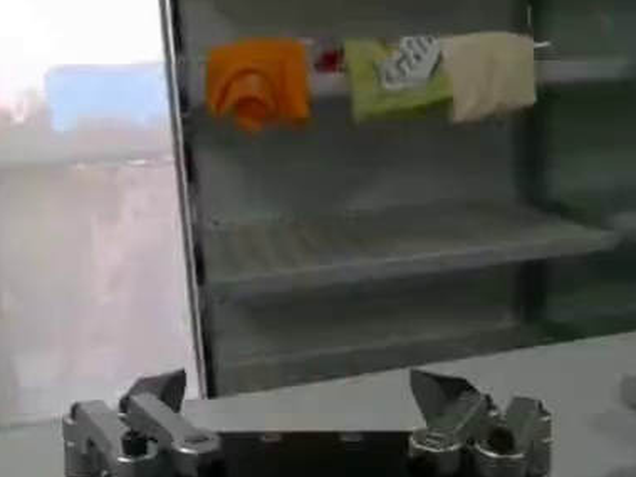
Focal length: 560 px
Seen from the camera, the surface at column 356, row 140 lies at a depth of 1467 mm.
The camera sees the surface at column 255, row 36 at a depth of 1369 mm.
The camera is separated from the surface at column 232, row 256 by 1181 mm.
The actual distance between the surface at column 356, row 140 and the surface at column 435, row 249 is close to 422 mm.
